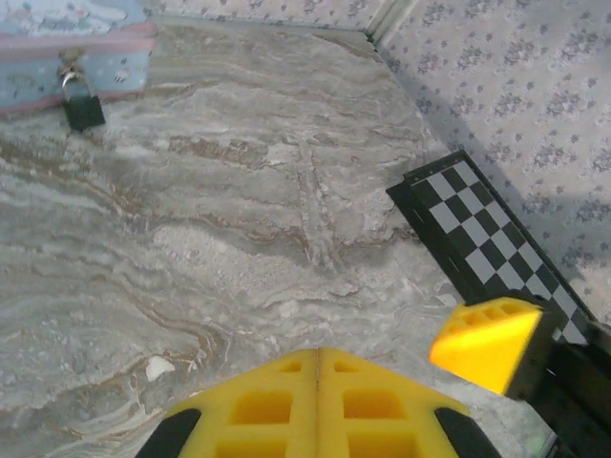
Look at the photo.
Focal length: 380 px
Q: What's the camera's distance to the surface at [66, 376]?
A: 27.3 cm from the camera.
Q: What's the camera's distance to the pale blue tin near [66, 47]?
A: 32.7 cm from the camera.
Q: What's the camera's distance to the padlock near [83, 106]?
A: 35.9 cm from the camera.
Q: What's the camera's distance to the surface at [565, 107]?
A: 60.2 cm from the camera.
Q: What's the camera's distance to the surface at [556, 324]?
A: 20.4 cm from the camera.
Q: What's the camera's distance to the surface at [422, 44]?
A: 75.0 cm from the camera.
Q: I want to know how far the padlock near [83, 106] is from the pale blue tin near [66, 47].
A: I get 5.3 cm.
